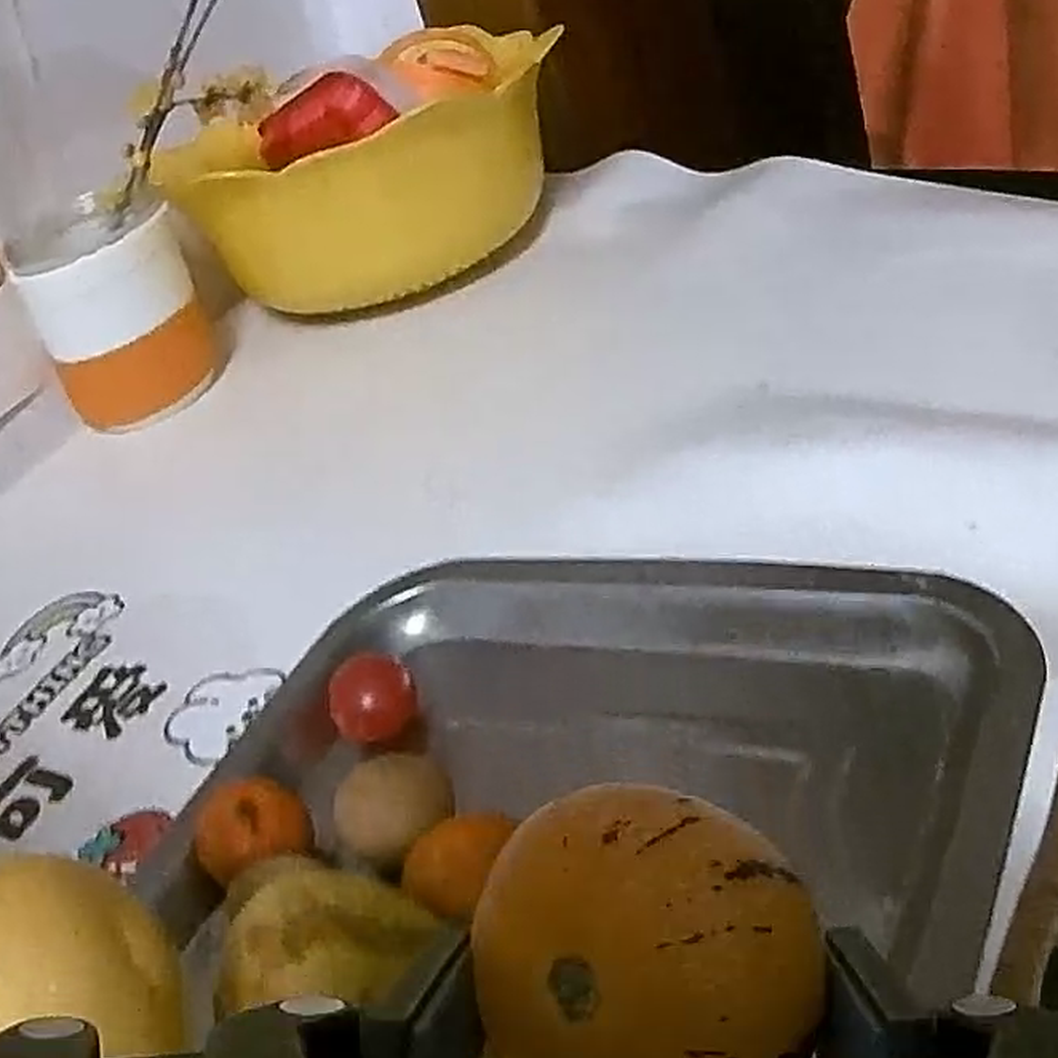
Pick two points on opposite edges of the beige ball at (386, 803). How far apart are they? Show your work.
Real size ≈ 3.1 cm
Endpoints: (337, 852), (431, 761)
Apparent size = √((431 − 337)² + (852 − 761)²) = 131 px
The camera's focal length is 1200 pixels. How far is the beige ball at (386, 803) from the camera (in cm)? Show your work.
Distance from the camera = focal length × real size / apparent size = 1200 × 3.1 / 131 = 28.4 cm
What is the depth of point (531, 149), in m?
0.544
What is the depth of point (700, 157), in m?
0.781
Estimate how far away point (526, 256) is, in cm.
57.6
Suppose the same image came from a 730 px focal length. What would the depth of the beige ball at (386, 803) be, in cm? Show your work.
Distance from the camera = focal length × real size / apparent size = 730 × 3.1 / 131 = 17.3 cm
